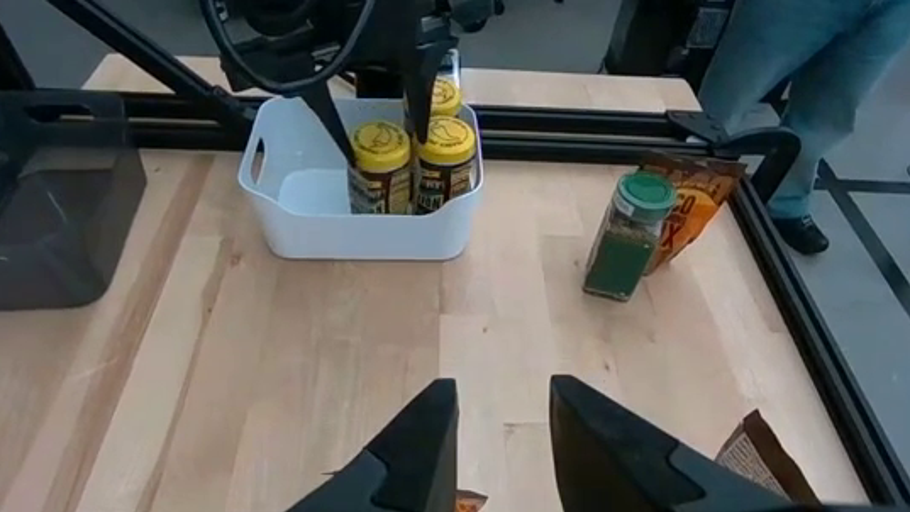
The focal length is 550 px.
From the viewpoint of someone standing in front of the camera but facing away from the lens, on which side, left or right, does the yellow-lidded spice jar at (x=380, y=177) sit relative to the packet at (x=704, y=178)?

left

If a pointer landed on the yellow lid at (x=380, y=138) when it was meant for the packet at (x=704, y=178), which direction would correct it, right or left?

right

